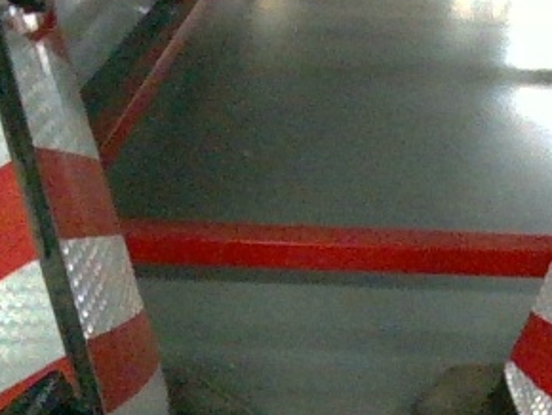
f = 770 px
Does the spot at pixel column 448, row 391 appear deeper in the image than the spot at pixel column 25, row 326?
yes

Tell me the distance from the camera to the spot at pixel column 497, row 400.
From where the picture was taken, the spot at pixel column 497, row 400 is about 782 millimetres away.

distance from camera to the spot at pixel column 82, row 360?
The distance between the lens and the spot at pixel column 82, row 360 is 491 millimetres.

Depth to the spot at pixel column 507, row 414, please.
Looking through the camera, the spot at pixel column 507, row 414 is about 753 millimetres away.

